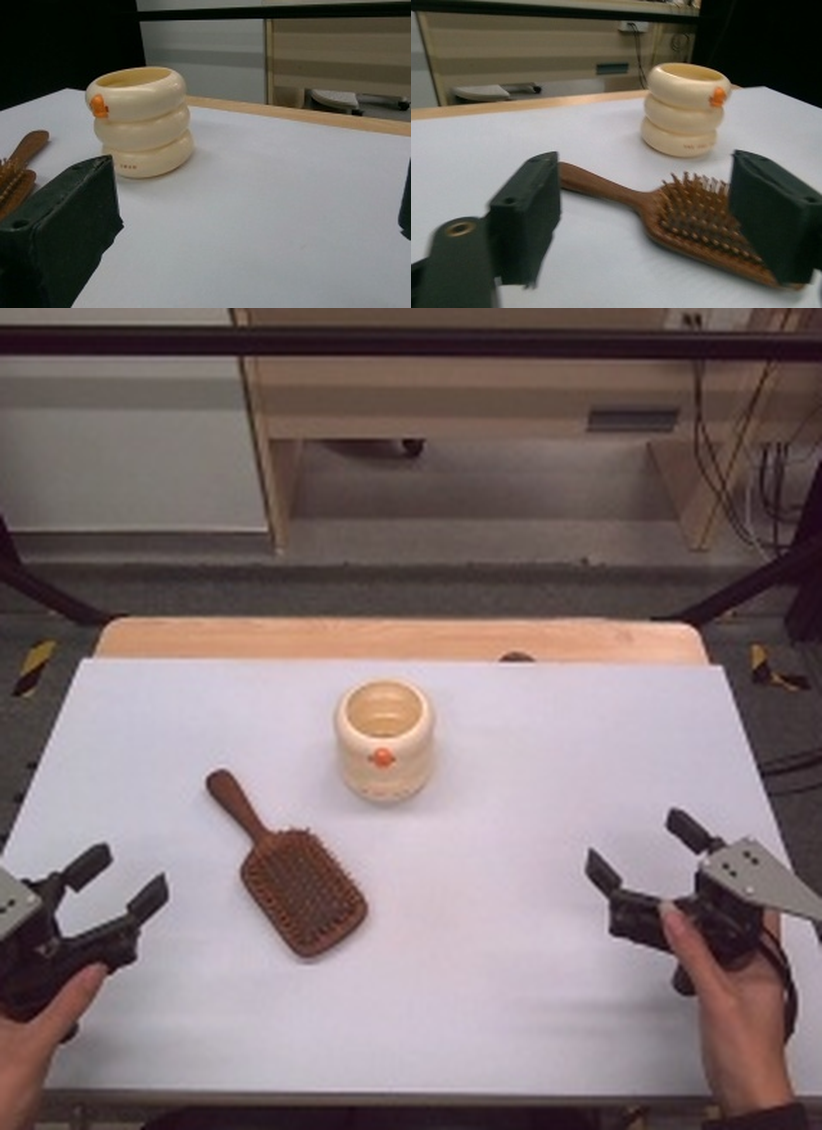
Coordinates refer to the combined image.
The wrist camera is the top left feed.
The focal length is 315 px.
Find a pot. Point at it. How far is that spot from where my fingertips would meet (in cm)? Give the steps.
Where the fingertips would meet: at (254, 166), depth: about 11.2 cm
Pot: at (142, 122), depth: about 30.2 cm
Forward = object depth - fingertip depth = 30.2 - 11.2 = 19.0 cm
Right of the fingertips: about -9.3 cm
Down from the fingertips: about -3.1 cm
Total distance = sqrt(forward^2 + right^2 + down^2) = sqrt(19.0^2 + (-9.3)^2 + (-3.1)^2) = 21.4 cm
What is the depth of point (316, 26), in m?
1.350
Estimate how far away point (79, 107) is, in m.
0.560
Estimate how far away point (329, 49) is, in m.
1.373
